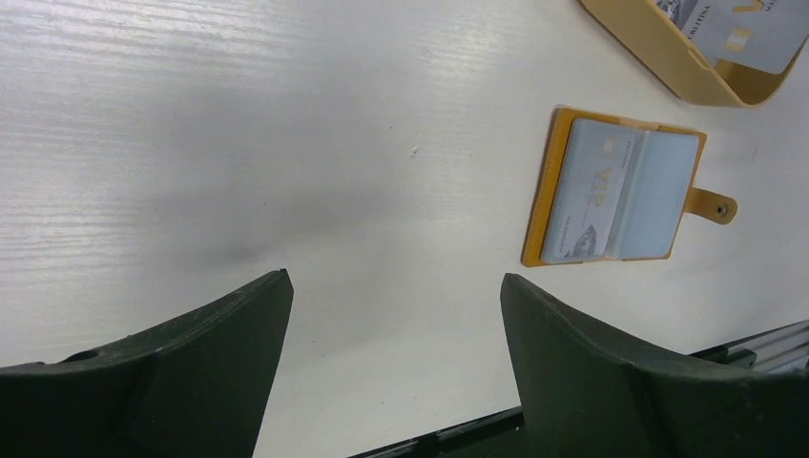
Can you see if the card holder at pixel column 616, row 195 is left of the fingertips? No.
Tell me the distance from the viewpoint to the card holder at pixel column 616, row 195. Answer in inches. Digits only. 11.2
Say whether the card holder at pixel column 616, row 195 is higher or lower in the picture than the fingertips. Higher.
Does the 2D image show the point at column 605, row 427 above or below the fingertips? Below.
